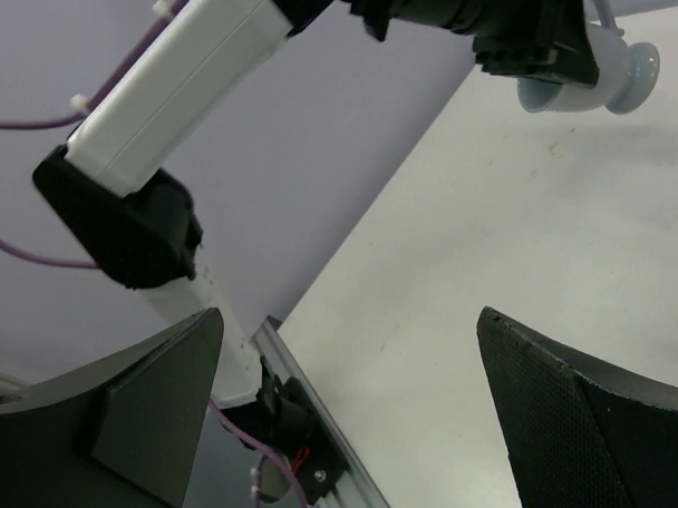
[request] Could you estimate how far the spot at x=463, y=269 is from the camera? Tell me briefly.
[reply] That's 56.8 cm.
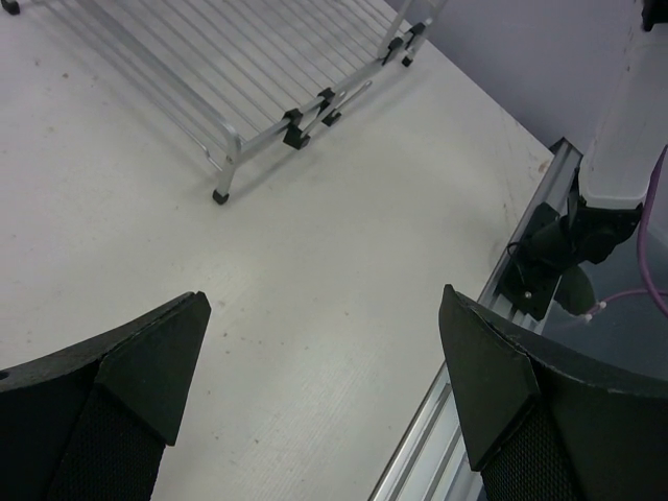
[request] Could you estimate how far the spot at x=72, y=386 is from the camera? Tell me briefly.
[reply] That's 7.6 cm.
